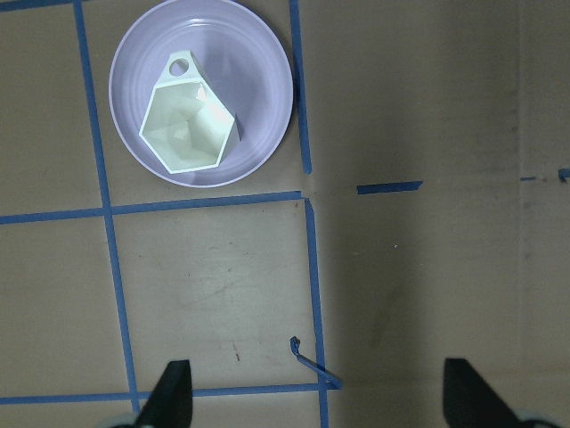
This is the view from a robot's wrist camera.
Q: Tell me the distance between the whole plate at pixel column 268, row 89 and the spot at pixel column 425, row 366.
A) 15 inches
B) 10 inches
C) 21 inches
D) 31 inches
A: A)
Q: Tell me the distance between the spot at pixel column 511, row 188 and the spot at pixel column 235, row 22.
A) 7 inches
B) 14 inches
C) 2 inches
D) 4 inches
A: B)
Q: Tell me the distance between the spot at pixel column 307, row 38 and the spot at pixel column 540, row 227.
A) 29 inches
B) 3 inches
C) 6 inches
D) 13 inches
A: D)
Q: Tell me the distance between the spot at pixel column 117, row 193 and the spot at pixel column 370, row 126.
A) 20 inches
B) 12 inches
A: B)
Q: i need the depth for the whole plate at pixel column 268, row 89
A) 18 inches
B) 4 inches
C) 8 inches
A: A)
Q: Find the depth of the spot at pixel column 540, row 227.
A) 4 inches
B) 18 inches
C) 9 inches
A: B)
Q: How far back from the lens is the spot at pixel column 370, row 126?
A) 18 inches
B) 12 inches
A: A)
